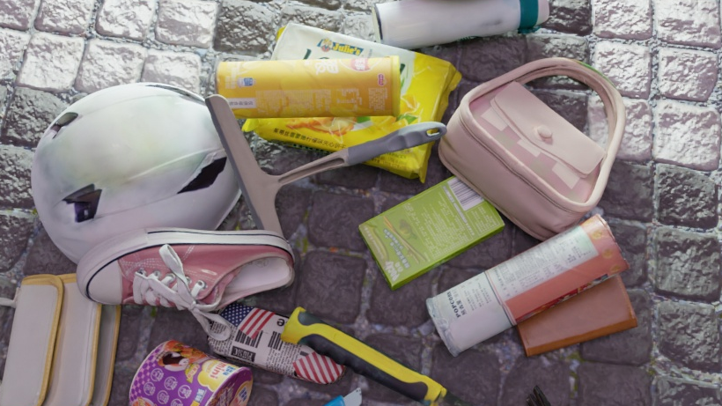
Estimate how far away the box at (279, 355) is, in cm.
92.4
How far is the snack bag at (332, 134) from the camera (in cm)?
100.8
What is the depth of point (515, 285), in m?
0.858
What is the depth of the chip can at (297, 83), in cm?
94.2
